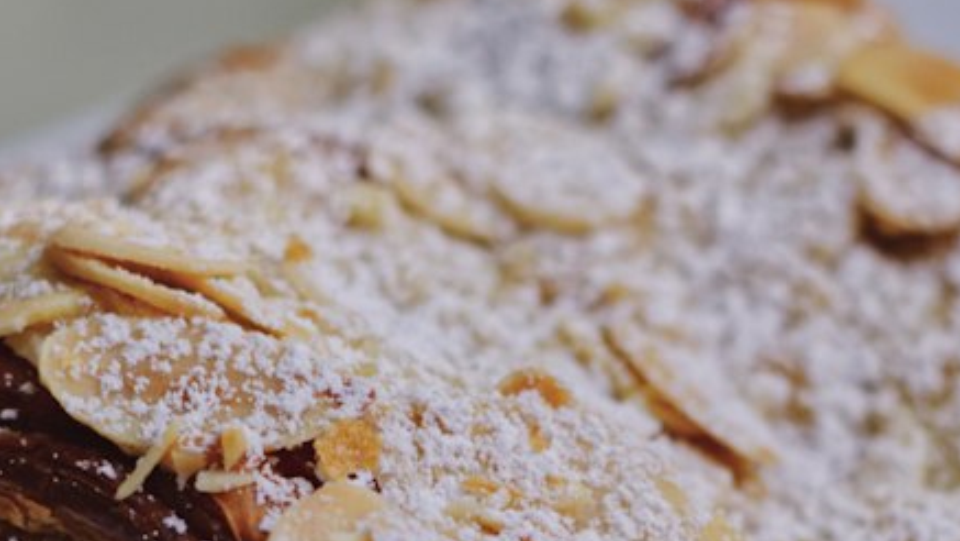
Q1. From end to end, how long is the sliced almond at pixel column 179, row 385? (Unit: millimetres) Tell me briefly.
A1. Somewhere around 20 mm.

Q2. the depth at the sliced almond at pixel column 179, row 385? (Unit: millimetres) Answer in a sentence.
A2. The depth is 326 mm.

